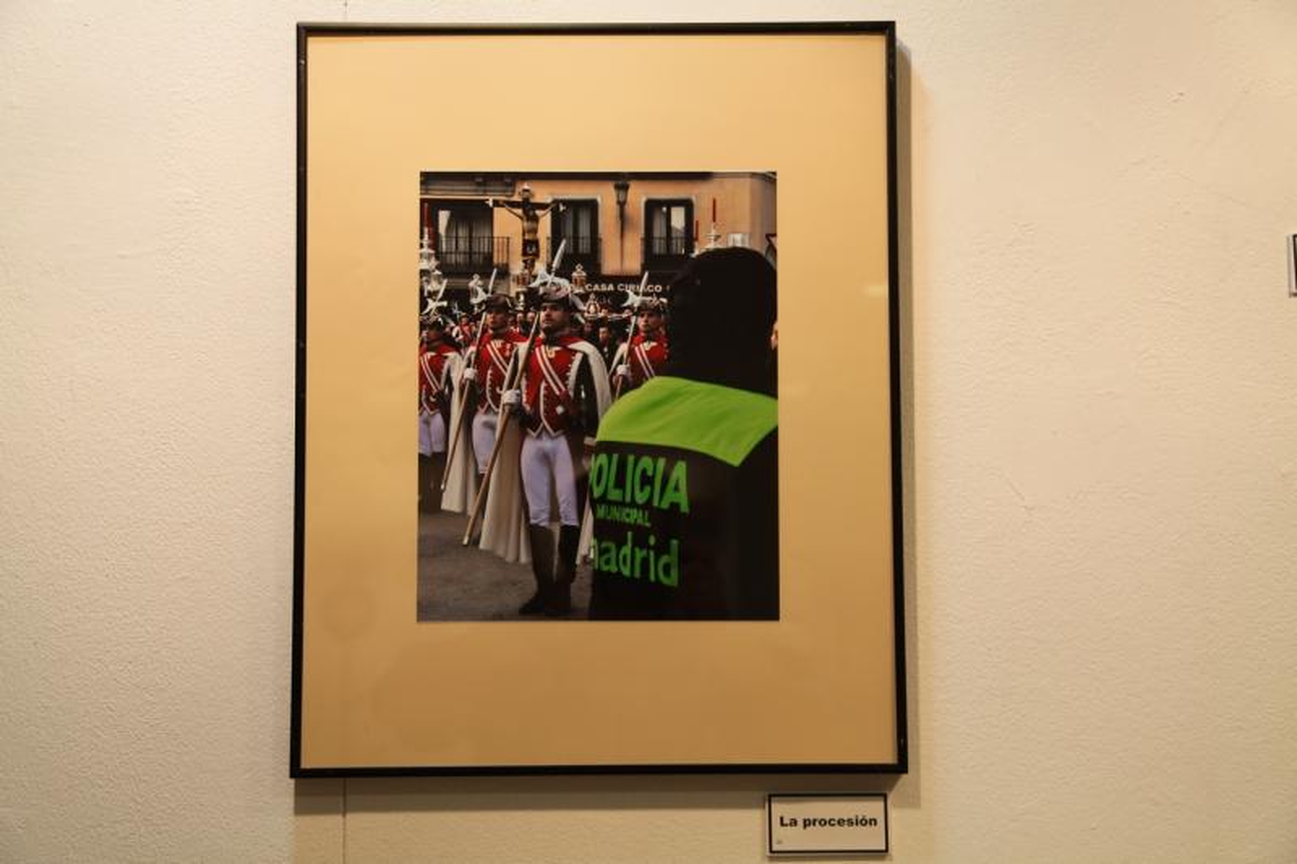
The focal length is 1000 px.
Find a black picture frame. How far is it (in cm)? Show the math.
Location: (303, 391)
Edge pixels: (576, 774), (615, 28)
Apparent span = √((615 - 576)² + (774 - 28)²) = 747 px
Physical span ≈ 49.8 cm
Depth = focal length × physical span / apparent span = 1000 × 49.8 / 747 = 66.7 cm
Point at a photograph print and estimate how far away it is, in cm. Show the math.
Location: (597, 397)
Edge pixels: (594, 174), (600, 618)
Apparent span = √((600 - 594)² + (618 - 174)²) = 444 px
Physical span ≈ 29.6 cm
Depth = focal length × physical span / apparent span = 1000 × 29.6 / 444 = 66.7 cm
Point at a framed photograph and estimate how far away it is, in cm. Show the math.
Location: (595, 399)
Edge pixels: (595, 769), (602, 29)
Apparent span = √((602 - 595)² + (769 - 29)²) = 740 px
Physical span ≈ 49.2 cm
Depth = focal length × physical span / apparent span = 1000 × 49.2 / 740 = 66.5 cm
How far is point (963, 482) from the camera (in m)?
0.679
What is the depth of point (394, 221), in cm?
66.8
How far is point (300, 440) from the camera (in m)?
0.660
